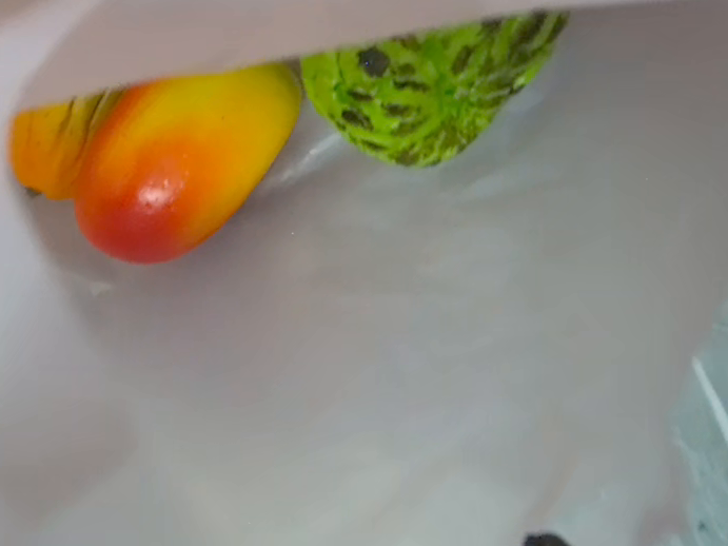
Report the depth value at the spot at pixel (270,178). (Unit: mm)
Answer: 237
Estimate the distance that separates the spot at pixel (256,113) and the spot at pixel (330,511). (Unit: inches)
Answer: 5
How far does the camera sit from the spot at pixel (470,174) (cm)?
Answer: 22
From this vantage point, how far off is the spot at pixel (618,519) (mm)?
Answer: 222
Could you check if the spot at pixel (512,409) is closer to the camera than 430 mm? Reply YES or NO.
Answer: YES
